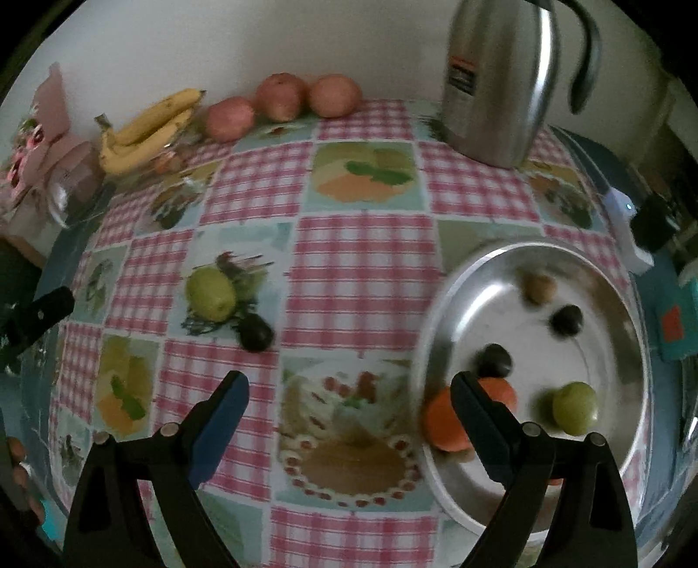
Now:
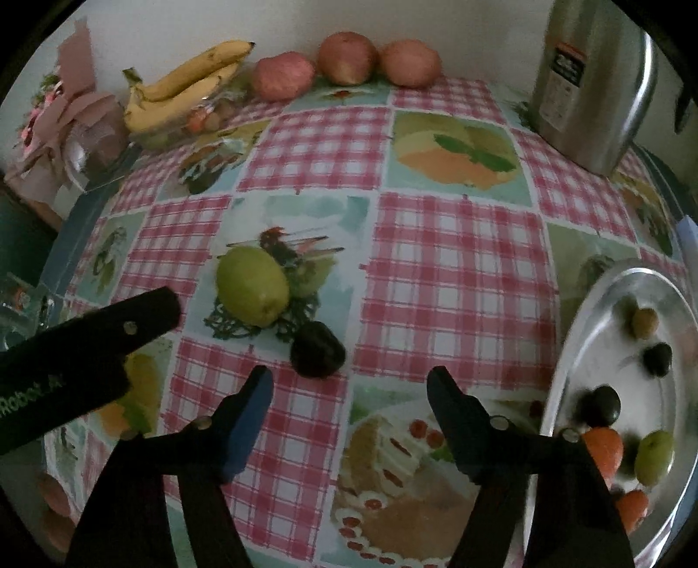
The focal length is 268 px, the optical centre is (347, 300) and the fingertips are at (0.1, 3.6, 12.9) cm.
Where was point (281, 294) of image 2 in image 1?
[231, 299]
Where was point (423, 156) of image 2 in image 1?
[334, 183]
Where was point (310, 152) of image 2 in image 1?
[250, 189]
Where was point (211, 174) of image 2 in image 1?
[177, 211]
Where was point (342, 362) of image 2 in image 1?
[274, 341]
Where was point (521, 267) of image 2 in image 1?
[410, 259]
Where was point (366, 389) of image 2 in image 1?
[291, 358]
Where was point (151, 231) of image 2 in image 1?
[133, 261]
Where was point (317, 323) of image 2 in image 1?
[253, 314]
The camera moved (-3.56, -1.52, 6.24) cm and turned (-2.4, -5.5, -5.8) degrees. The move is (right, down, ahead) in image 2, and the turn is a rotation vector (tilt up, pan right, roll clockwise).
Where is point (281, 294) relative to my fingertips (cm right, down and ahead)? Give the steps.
Same point in image 1: (231, 299)
Lens distortion: too large to triangulate
Estimated depth ~ 13.5 cm
Right of the camera = (x - centre x) * depth / focal length = (281 - 347) * 13.5 / 268 = -3.3 cm
Down from the camera = (y - centre y) * depth / focal length = (294 - 300) * 13.5 / 268 = -0.3 cm
Offset = (right, down, depth) - fingertips = (-3.3, -0.3, 13.5) - (0.1, 3.6, 12.9) = (-3.4, -3.9, 0.6) cm
Between the fingers? no
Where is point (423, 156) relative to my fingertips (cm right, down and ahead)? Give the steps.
Same point in image 1: (334, 183)
Lens distortion: too large to triangulate
Estimated depth ~ 18.1 cm
Right of the camera ~ 5.9 cm
Down from the camera ~ -11.2 cm
Offset = (right, down, depth) - fingertips = (5.9, -11.2, 18.1) - (0.1, 3.6, 12.9) = (5.8, -14.8, 5.2) cm
Between the fingers? no
